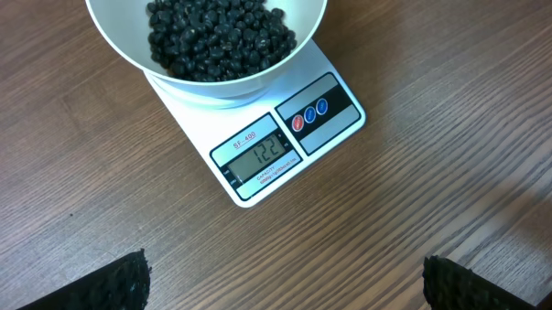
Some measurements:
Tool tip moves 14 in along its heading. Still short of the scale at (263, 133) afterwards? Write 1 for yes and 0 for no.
0

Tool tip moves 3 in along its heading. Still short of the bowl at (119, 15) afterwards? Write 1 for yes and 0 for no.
1

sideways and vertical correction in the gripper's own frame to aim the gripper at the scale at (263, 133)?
1.1 in to the left; 0.8 in down.

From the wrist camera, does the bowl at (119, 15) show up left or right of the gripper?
Left.

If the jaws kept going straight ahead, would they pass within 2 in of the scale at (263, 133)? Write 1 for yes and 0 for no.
1

